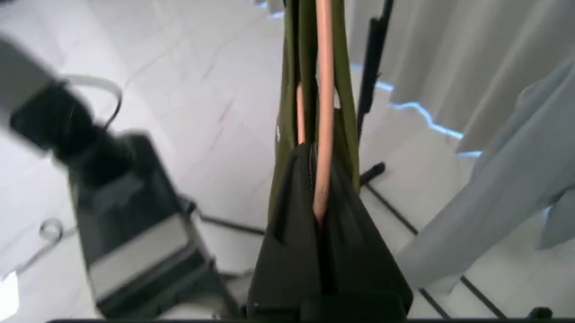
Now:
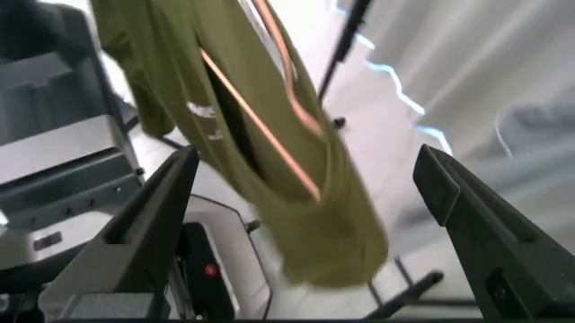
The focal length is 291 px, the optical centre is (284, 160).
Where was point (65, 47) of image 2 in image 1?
[136, 167]
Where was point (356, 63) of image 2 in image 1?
[380, 108]
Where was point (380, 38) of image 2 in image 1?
[397, 78]
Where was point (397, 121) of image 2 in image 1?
[438, 152]
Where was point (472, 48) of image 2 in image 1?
[491, 66]
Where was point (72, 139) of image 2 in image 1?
[153, 243]
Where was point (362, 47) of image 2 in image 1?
[383, 92]
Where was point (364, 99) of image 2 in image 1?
[397, 138]
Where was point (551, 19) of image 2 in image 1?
[564, 20]
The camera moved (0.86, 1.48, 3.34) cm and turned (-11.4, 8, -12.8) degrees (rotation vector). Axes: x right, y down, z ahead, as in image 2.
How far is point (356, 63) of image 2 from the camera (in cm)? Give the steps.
Same point in image 1: (380, 108)
Lens distortion: small
Corrected for the turn = (380, 108) rotated by (11.4, -8, 12.8) degrees = (356, 68)
Parallax in y = 68 - 63 = 5 px, too small to triangulate
Depth by eye ≈ 148.1 cm
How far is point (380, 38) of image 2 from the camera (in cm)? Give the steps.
Same point in image 1: (397, 78)
Lens distortion: small
Corrected for the turn = (397, 78) rotated by (11.4, -8, 12.8) degrees = (380, 41)
Parallax in y = 41 - 38 = 3 px, too small to triangulate
Depth by eye ≈ 138.7 cm
